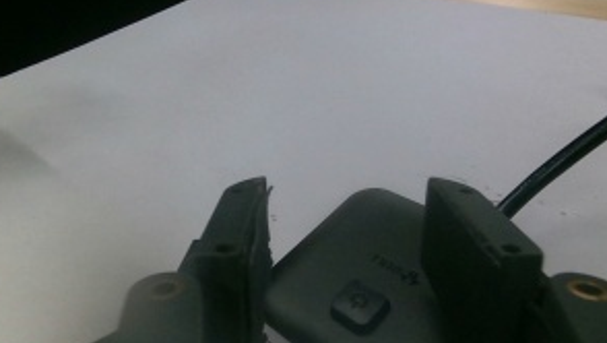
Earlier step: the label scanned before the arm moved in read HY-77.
How far from the camera would you say the spot seen at x=356, y=300 is? [centimeters] Just the number.
11.2

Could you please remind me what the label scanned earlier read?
HY-77

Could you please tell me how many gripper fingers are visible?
Two gripper fingers are visible.

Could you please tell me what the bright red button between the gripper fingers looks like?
The button is actually dark grey, not bright red, and it is squarish with a small symbol on it.

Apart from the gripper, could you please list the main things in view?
A dark grey squarish device, a black cable and a pale surface.

